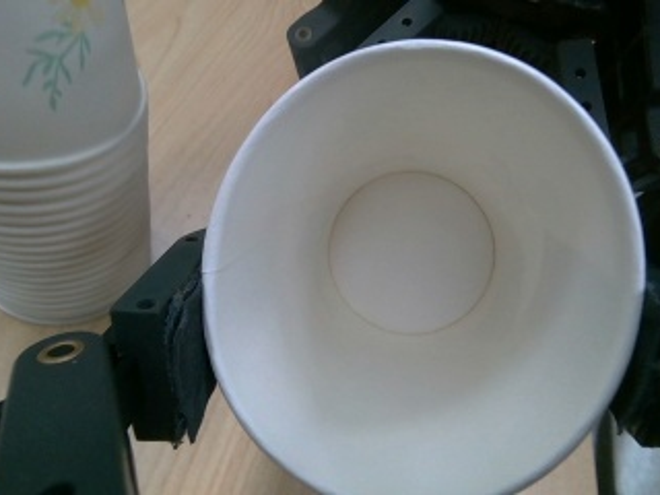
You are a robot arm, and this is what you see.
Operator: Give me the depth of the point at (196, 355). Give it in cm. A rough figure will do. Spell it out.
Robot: eight centimetres
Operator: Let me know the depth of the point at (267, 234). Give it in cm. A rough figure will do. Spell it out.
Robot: nine centimetres
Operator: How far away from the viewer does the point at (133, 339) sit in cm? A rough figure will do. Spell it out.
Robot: seven centimetres
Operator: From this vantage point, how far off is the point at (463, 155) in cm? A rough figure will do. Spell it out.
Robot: ten centimetres
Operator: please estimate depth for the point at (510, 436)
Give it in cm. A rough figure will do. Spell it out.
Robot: eight centimetres
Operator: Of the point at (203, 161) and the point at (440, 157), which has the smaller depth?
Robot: the point at (440, 157)
